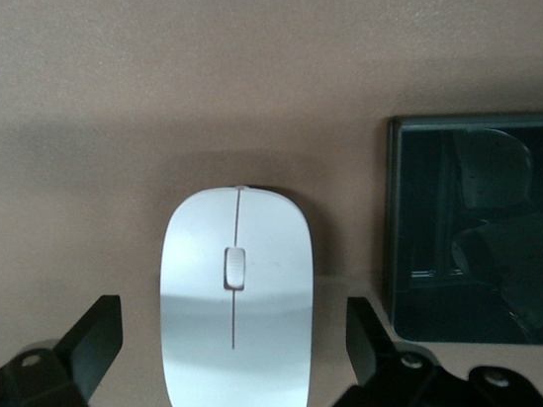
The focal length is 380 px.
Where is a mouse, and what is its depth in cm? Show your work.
Pixel: (236, 259)
Opposite edges: (160, 296), (313, 296)
Apparent size = 313 − 160 = 153 px
Actual size ≈ 5.5 cm
Distance from the camera = focal length × actual size / apparent size = 380 × 5.5 / 153 = 13.7 cm
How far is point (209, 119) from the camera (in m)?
0.145
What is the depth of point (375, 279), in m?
0.153
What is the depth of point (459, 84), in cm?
13.4
